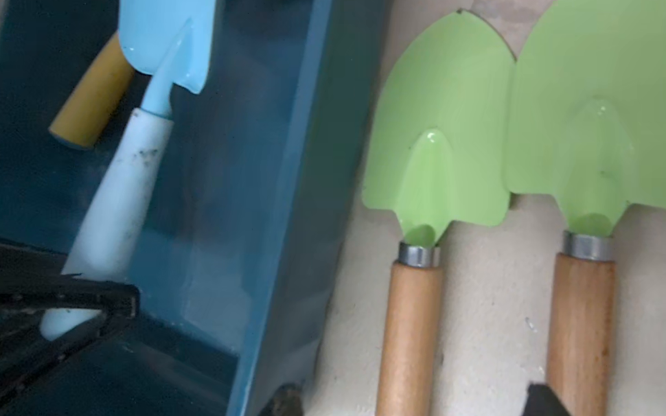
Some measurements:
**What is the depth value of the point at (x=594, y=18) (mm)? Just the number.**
174

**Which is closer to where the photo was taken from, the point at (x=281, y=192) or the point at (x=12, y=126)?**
point at (x=281, y=192)

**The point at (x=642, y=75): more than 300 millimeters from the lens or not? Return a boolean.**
false

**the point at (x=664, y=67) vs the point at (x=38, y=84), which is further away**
point at (x=38, y=84)

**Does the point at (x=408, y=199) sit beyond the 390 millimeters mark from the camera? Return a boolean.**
false

